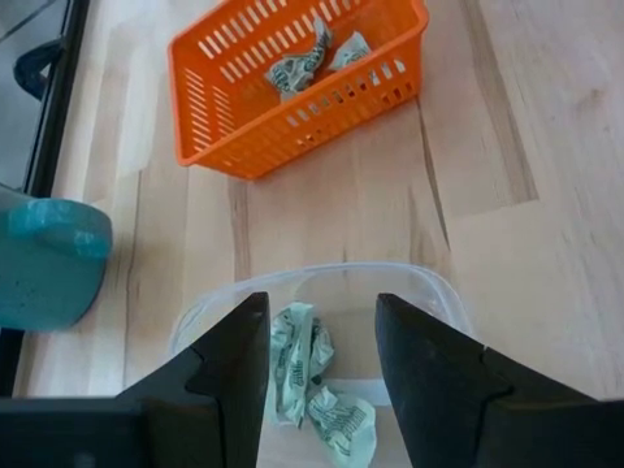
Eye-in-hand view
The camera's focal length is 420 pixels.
Distance from camera to point (x=533, y=287): does it exceed 3.5 inches? (Y/N) Y
Need depth of point (x=612, y=151) from the camera. 7.7 inches
Is it more than 6 inches from the camera to point (x=245, y=362)? (Y/N) N
Quick one: depth of the orange tray @ (x=295, y=118)? 9.2 inches
What's the distance between the orange tray @ (x=295, y=118) and point (x=533, y=287)? 5.7 inches
What's the range from the camera to point (x=157, y=347)? 11.0 inches
